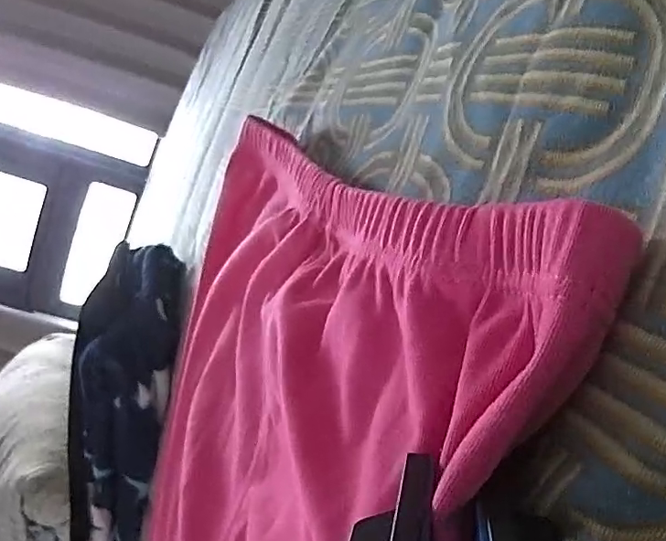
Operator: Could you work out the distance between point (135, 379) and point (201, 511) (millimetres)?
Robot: 233 millimetres
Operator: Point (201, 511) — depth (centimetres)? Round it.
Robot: 26 centimetres
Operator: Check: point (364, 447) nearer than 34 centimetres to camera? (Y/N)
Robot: Y
